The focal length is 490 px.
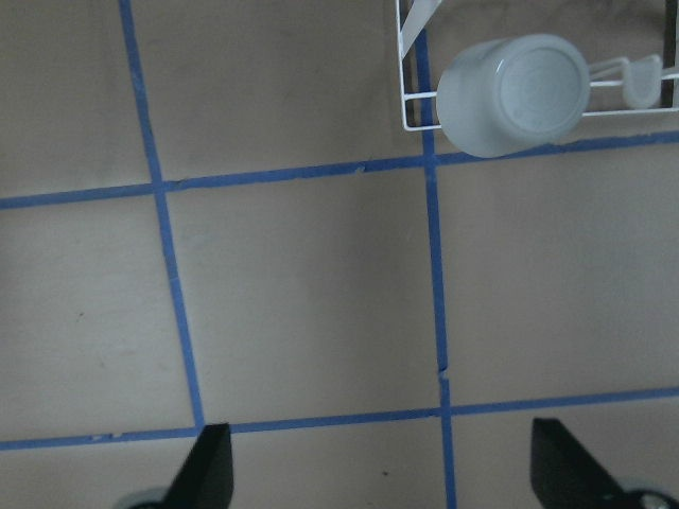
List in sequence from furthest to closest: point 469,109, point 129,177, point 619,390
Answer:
point 619,390, point 129,177, point 469,109

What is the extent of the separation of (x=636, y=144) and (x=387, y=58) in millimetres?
223

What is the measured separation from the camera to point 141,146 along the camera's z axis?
0.42 meters

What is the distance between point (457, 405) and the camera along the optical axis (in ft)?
1.54

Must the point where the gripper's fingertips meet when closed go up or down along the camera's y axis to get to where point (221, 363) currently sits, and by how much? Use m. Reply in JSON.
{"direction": "down", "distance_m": 0.046}

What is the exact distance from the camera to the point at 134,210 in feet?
1.43

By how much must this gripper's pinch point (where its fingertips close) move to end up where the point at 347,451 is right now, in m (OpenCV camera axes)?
(-0.009, 0.136, 0.322)

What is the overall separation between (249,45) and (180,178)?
127 millimetres

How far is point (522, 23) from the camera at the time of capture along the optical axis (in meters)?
0.40

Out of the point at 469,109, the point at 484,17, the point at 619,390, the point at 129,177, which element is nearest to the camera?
the point at 469,109

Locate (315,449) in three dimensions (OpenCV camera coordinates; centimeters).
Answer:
(-2.9, 19.4, 48.2)

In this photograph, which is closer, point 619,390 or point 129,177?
point 129,177

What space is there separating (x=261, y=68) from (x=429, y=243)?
207 millimetres

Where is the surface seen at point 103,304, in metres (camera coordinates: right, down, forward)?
(-0.225, 0.050, 0.455)

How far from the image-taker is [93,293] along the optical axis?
453 mm

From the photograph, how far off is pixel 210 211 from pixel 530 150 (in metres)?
0.28

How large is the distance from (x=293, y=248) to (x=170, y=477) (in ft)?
0.88

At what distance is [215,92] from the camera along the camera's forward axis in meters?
0.41

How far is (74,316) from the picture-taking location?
18.03 inches

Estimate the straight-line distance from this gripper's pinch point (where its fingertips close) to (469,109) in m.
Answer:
0.20

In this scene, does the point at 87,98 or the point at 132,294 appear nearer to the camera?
the point at 87,98

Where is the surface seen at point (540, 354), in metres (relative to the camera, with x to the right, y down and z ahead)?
(0.182, 0.096, 0.456)

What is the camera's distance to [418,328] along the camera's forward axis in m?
0.45

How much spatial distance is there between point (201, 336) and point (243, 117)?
0.20 metres

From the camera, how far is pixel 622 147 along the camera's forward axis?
416 millimetres

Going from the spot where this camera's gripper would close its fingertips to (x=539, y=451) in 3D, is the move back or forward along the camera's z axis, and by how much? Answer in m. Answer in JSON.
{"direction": "back", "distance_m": 0.020}

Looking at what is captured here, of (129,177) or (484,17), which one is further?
(129,177)
